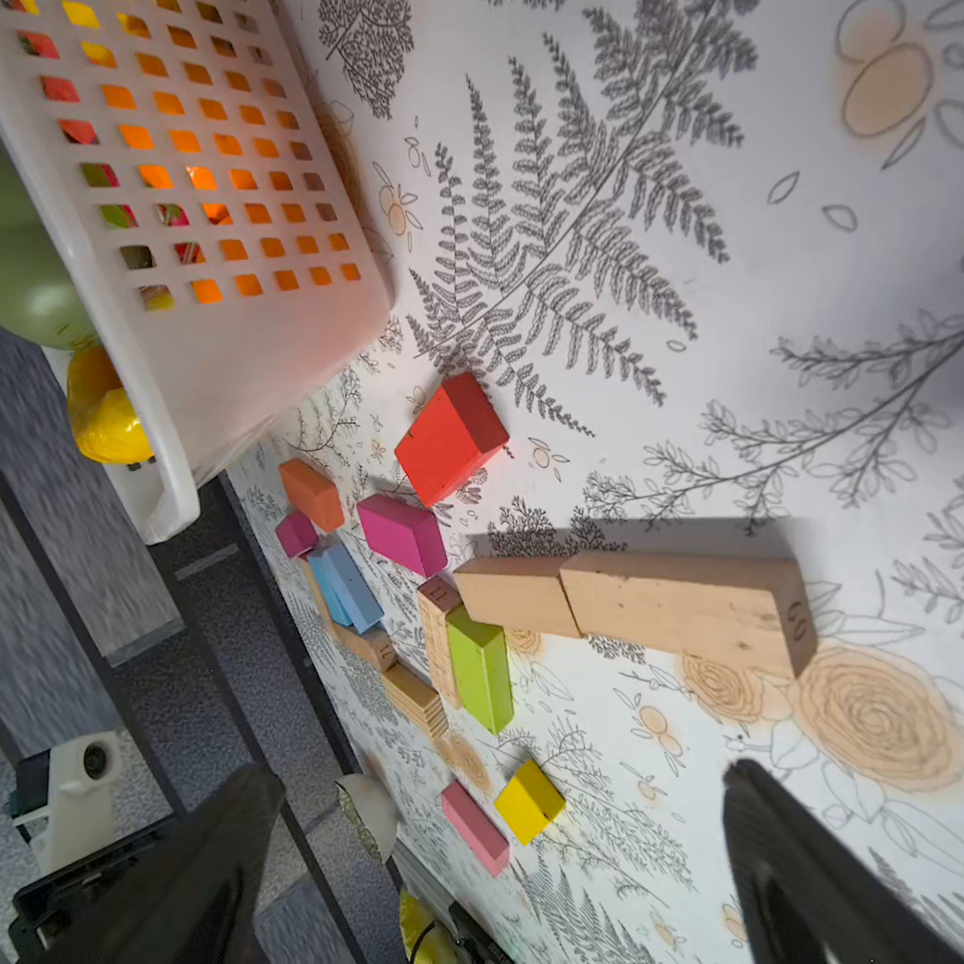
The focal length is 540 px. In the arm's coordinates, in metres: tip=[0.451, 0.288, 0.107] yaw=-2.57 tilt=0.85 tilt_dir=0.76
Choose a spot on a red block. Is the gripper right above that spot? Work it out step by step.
Red block: at (453, 439)
Where the gripper would land: (731, 567)
Gap right in the image ≈ -0.105 m
Gap up in the image ≈ -0.006 m, after correcting for the viewing angle (in raw pixels, the point is above the landing spot)
Image right, in the arm's axes = (cos(yaw), sin(yaw)) = (cos(-2.57), sin(-2.57)) = (-0.841, -0.541)
Image up, in the arm's axes = (-sin(yaw), cos(yaw)) = (0.541, -0.841)
Move = gap right · image right + gap up · image up = -0.105 · (-0.841, -0.541) + (-0.006) · (0.541, -0.841) = (0.085, 0.062) m
New position = tip + move = (0.451, 0.288) + (0.085, 0.062) = (0.536, 0.350) m
Length of the move = √(0.085² + 0.062²) = 0.105 m
Lined up (within 0.02 m)? 0.105 ≥ 0.02, so no
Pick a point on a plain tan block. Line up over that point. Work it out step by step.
Plain tan block: at (726, 610)
Where the gripper would land: (731, 567)
Gap right in the image ≈ 0.004 m
Gap up in the image ≈ -0.009 m
Image right, in the arm's axes = (cos(yaw), sin(yaw)) = (cos(-2.57), sin(-2.57)) = (-0.841, -0.541)
Image up, in the arm's axes = (-sin(yaw), cos(yaw)) = (0.541, -0.841)
Move = gap right · image right + gap up · image up = 0.004 · (-0.841, -0.541) + (-0.009) · (0.541, -0.841) = (-0.008, 0.005) m
New position = tip + move = (0.451, 0.288) + (-0.008, 0.005) = (0.443, 0.293) m
Length of the move = √((-0.008)² + 0.005²) = 0.009 m
Lined up before the move (within 0.02 m)? 0.009 < 0.02, so yes
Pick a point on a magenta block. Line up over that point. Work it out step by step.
Magenta block: at (399, 527)
Where the gripper would land: (731, 567)
Gap right in the image ≈ -0.154 m
Gap up in the image ≈ -0.075 m, after correcting for the viewing angle (in raw pixels, the point is above the landing spot)
Image right, in the arm's axes = (cos(yaw), sin(yaw)) = (cos(-2.57), sin(-2.57)) = (-0.841, -0.541)
Image up, in the arm's axes = (-sin(yaw), cos(yaw)) = (0.541, -0.841)
Move = gap right · image right + gap up · image up = -0.154 · (-0.841, -0.541) + (-0.075) · (0.541, -0.841) = (0.089, 0.146) m
New position = tip + move = (0.451, 0.288) + (0.089, 0.146) = (0.540, 0.434) m
Length of the move = √(0.089² + 0.146²) = 0.171 m
Lined up before the move (within 0.02 m)? 0.171 ≥ 0.02, so no
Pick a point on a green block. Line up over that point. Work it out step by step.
Green block: at (479, 657)
Where the gripper would land: (731, 567)
Gap right in the image ≈ -0.095 m
Gap up in the image ≈ -0.116 m
Image right, in the arm's axes = (cos(yaw), sin(yaw)) = (cos(-2.57), sin(-2.57)) = (-0.841, -0.541)
Image up, in the arm's axes = (-sin(yaw), cos(yaw)) = (0.541, -0.841)
Move = gap right · image right + gap up · image up = -0.095 · (-0.841, -0.541) + (-0.116) · (0.541, -0.841) = (0.017, 0.149) m
New position = tip + move = (0.451, 0.288) + (0.017, 0.149) = (0.468, 0.437) m
Length of the move = √(0.017² + 0.149²) = 0.150 m
Lined up before the move (within 0.02 m)? 0.150 ≥ 0.02, so no
